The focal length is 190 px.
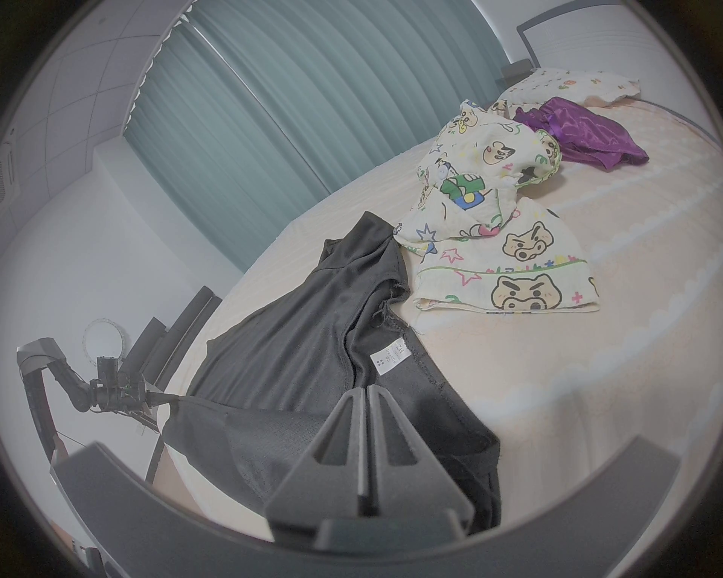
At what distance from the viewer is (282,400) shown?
17.3 centimetres

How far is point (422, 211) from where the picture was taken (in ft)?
0.71

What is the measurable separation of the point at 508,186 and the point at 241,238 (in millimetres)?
2488

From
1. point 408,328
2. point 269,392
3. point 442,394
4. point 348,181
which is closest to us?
point 442,394

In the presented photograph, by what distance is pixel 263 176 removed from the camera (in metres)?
1.50

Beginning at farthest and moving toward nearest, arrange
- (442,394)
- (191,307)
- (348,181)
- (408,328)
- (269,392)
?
(191,307) → (348,181) → (269,392) → (408,328) → (442,394)

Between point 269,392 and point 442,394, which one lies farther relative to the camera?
point 269,392

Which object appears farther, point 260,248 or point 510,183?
point 260,248

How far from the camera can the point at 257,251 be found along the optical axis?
7.059 feet

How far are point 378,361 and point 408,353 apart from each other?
2.6 centimetres

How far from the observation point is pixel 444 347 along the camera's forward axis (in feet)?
0.45

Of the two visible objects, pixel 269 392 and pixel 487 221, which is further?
pixel 269 392

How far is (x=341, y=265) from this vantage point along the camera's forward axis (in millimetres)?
298

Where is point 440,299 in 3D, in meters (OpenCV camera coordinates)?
(0.063, 0.008, 0.150)

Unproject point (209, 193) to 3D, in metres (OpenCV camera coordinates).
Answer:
(-1.627, -1.027, 1.637)

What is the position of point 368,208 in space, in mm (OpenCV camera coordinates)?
(17, -206, 477)

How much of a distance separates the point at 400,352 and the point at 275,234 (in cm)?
213.3

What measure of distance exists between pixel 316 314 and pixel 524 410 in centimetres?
22.9

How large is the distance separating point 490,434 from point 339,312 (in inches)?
7.06

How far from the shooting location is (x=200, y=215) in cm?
181.5

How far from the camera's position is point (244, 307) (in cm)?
51.8

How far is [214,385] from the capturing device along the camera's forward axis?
10.91 inches

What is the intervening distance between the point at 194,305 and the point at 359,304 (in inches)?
94.79
